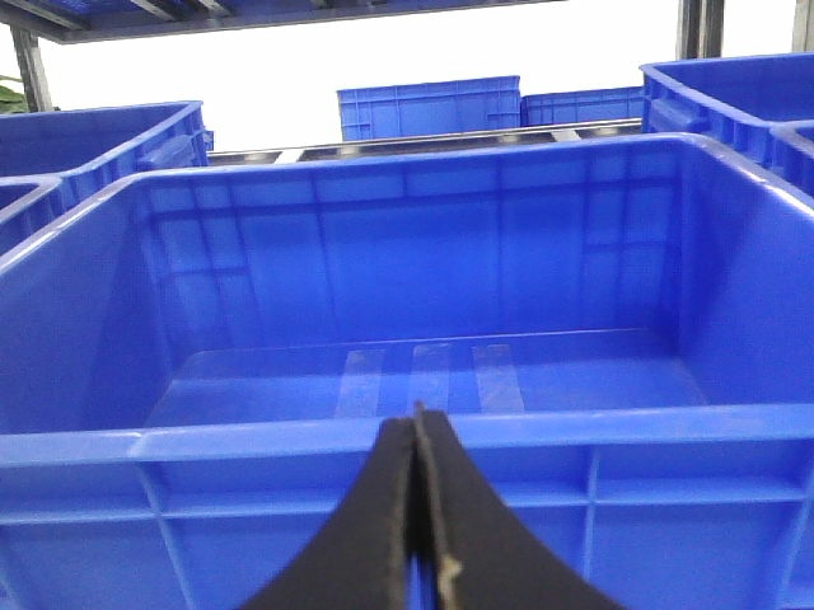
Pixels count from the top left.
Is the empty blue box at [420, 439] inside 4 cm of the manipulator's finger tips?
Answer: Yes.
